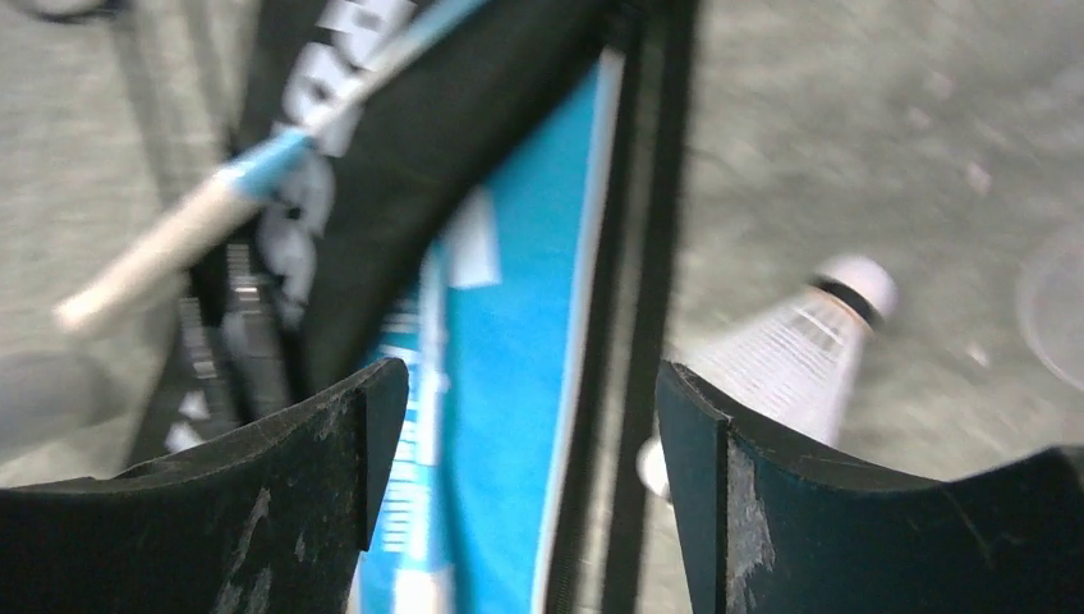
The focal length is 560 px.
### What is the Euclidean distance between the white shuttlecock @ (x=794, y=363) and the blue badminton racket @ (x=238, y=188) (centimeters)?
27.8 cm

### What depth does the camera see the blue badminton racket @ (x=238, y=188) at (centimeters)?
28.8 cm

